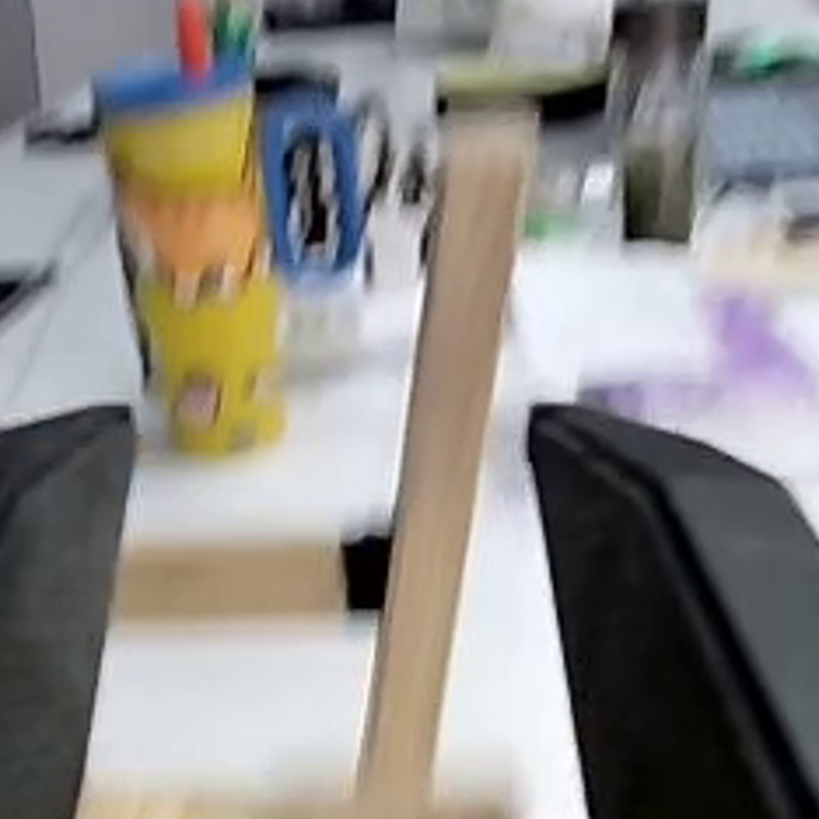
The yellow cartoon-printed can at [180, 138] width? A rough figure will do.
Somewhere near 7cm.
